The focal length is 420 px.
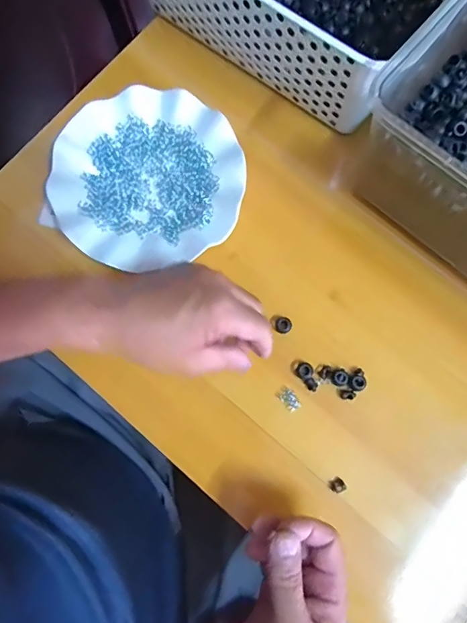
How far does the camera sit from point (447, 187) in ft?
1.037

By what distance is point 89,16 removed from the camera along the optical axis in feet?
2.772

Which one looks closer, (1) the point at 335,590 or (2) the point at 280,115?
(1) the point at 335,590

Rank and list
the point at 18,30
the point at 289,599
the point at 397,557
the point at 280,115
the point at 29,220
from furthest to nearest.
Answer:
1. the point at 18,30
2. the point at 29,220
3. the point at 280,115
4. the point at 397,557
5. the point at 289,599

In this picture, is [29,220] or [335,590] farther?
[29,220]

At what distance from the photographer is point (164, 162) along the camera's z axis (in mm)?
418

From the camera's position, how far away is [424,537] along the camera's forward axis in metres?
0.386

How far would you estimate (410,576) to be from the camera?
0.376m

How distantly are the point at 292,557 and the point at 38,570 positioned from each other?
6.38 inches

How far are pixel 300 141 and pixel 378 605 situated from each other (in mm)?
453

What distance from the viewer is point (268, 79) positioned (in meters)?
0.422

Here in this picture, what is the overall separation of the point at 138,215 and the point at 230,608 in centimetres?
39.8

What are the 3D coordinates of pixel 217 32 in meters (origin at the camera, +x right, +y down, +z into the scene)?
(-0.016, -0.273, 0.410)

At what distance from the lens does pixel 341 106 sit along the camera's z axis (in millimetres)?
385

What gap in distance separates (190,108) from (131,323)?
9.75 inches

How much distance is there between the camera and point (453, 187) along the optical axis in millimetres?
314

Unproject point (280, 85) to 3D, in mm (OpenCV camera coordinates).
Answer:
(47, -224, 415)

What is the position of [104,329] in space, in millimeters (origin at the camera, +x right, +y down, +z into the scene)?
(-89, 13, 287)

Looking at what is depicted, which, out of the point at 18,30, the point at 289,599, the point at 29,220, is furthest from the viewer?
the point at 18,30

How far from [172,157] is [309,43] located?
15.9cm

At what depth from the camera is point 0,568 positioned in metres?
0.232

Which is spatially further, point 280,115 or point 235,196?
point 280,115

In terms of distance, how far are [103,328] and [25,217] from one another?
50.7 cm
